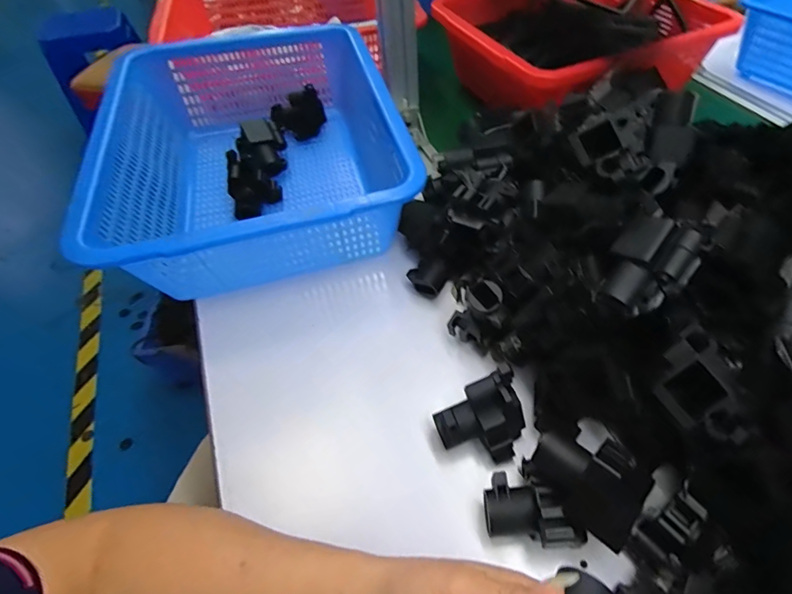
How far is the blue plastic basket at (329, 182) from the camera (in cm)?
52.7
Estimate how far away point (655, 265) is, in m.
0.309
